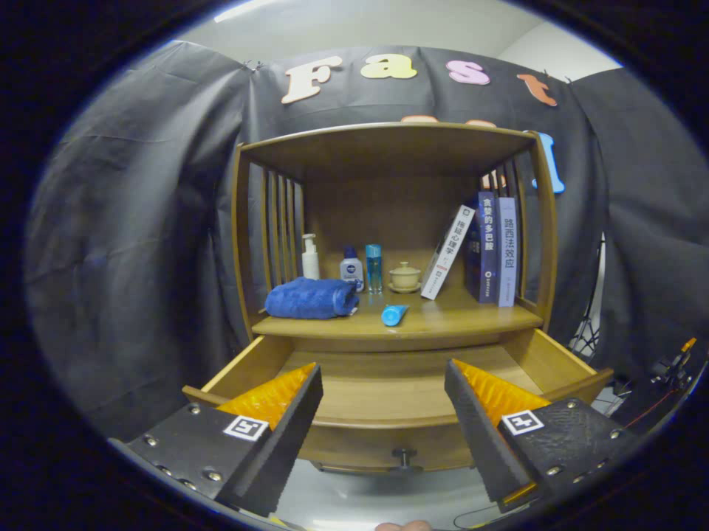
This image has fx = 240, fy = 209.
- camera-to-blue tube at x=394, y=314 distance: 14.9 inches
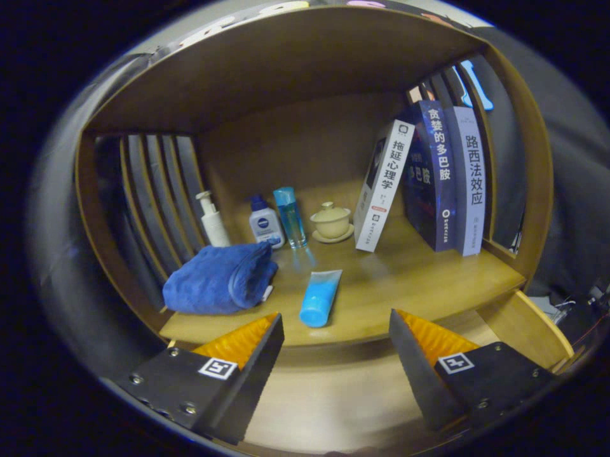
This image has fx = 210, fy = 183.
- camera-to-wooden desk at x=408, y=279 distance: 9.5 inches
